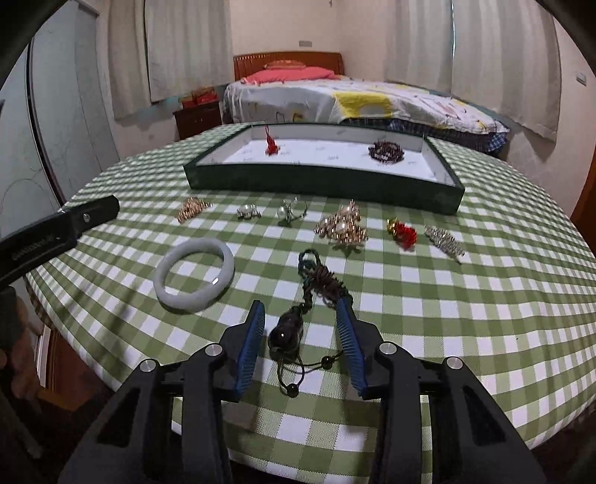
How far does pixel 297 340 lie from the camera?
0.111 meters

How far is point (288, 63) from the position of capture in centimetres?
177.3

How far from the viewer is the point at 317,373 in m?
0.111

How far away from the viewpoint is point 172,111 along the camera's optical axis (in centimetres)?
186.9

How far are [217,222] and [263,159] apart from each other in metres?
0.159

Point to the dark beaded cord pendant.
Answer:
(287, 333)

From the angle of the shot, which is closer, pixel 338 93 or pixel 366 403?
pixel 366 403

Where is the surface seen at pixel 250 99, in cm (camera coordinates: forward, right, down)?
(124.8, -33.2, -98.4)

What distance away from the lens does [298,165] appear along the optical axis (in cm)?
22.0

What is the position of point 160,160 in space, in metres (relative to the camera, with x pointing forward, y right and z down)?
(0.413, -0.315, -0.199)

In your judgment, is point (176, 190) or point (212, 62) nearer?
point (176, 190)

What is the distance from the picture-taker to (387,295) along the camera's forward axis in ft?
0.481

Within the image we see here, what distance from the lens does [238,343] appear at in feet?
0.258

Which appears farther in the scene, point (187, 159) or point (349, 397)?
point (187, 159)

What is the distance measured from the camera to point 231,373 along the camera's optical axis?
0.064 m

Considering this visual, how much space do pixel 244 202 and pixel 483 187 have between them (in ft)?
1.163

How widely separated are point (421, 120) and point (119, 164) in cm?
105.4

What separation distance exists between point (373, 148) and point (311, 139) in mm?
123
